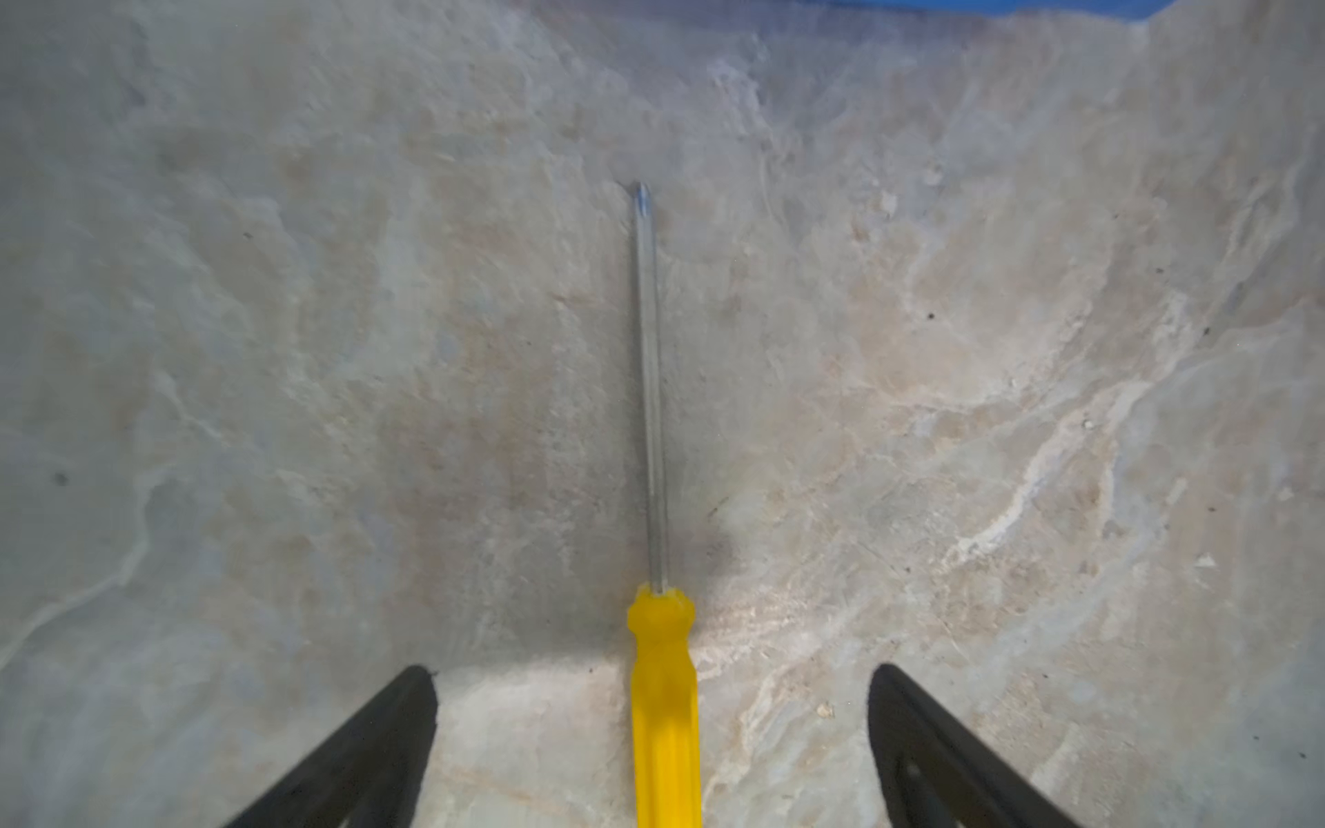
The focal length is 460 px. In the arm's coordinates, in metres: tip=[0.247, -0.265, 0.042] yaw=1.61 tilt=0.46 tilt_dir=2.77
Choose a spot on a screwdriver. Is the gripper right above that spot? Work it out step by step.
Screwdriver: pixel (660, 616)
Going straight down, the gripper lands at: (632, 630)
Error right in the picture ≈ 0.006 m
Error up in the picture ≈ 0.004 m
Picture right, in the arm's axes = (cos(yaw), sin(yaw)) = (cos(1.61), sin(1.61)) = (-0.039, 0.999)
Picture up, in the arm's axes = (-sin(yaw), cos(yaw)) = (-0.999, -0.039)
Move = error right × picture right + error up × picture up = 0.006 × (-0.039, 0.999) + 0.004 × (-0.999, -0.039) = (-0.004, 0.006) m
New position = tip + move = (0.247, -0.265) + (-0.004, 0.006) = (0.243, -0.259) m
Length of the move = √((-0.004)² + 0.006²) = 0.007 m
Lined up (within 0.02 m)? 0.007 < 0.02, so yes
